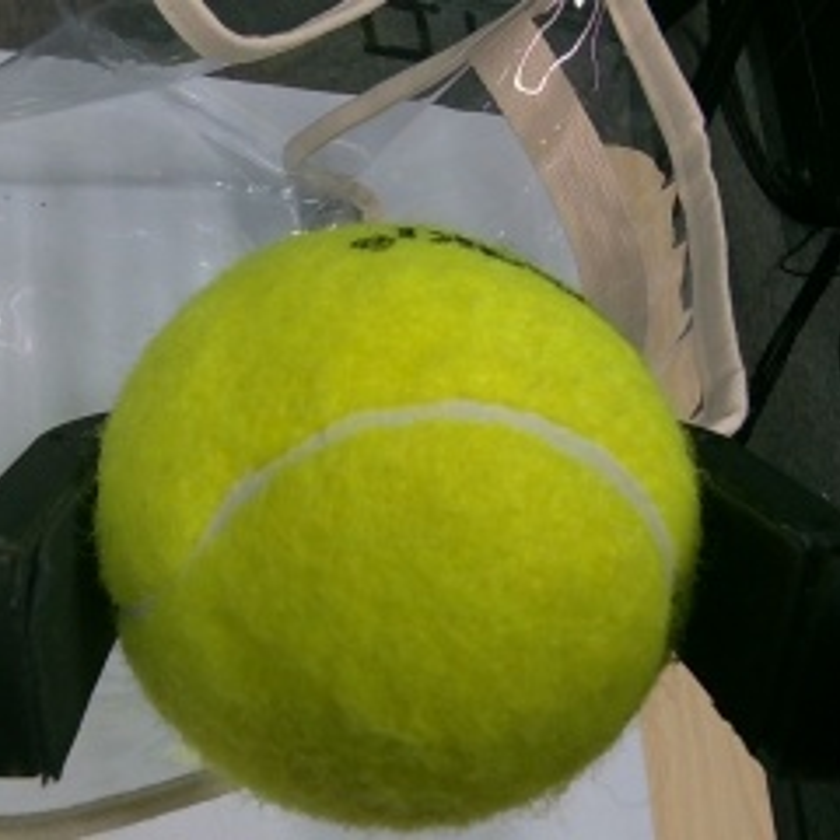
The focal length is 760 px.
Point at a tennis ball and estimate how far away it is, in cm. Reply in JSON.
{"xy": [400, 477], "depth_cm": 6.3}
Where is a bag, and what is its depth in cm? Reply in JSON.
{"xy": [138, 162], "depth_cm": 35.0}
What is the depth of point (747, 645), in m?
0.076
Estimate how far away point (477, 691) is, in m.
0.063
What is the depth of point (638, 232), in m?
0.270
